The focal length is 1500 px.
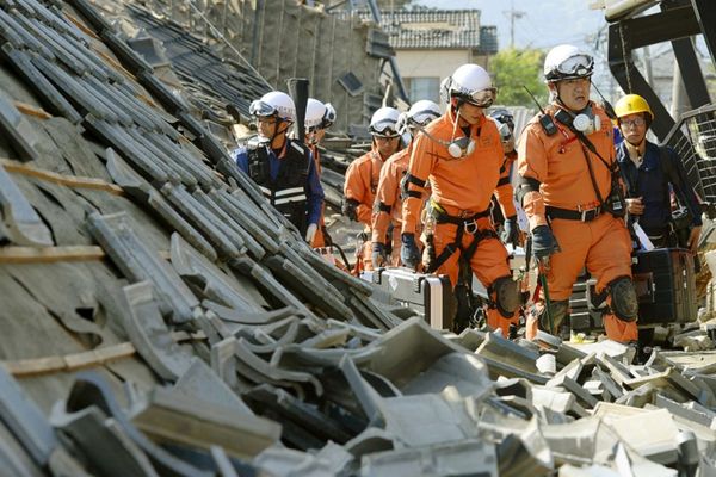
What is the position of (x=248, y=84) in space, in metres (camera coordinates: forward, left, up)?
(26.34, 1.92, 2.72)

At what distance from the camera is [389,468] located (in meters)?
4.52

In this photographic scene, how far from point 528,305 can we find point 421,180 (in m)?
2.15

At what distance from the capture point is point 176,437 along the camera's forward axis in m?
4.20

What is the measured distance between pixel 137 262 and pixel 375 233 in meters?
8.08

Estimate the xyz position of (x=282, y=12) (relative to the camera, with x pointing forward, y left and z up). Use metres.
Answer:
(29.22, 1.48, 4.41)

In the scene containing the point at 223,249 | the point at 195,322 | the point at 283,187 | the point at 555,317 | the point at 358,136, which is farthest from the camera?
the point at 358,136

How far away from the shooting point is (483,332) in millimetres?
7906

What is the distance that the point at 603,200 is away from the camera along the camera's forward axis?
1086 centimetres

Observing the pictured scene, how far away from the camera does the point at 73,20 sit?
29.7ft

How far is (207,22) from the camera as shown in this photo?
93.7ft

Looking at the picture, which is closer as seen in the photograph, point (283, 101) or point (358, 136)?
point (283, 101)

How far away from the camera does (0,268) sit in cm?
488

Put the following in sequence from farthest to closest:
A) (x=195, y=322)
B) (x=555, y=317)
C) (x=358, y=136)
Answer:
(x=358, y=136) > (x=555, y=317) > (x=195, y=322)

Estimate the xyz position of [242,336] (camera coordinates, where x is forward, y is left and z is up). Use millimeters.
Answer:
(5633, 433, -370)

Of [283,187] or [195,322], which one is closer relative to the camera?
[195,322]

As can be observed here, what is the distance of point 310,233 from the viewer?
12945mm

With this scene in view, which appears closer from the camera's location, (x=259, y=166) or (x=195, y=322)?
(x=195, y=322)

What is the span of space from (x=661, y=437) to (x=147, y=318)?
2.03 m

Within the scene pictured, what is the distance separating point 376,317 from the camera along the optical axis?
7.59 m

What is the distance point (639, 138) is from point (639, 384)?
18.1ft

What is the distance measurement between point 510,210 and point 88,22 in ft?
14.6

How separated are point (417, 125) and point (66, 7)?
17.1 ft
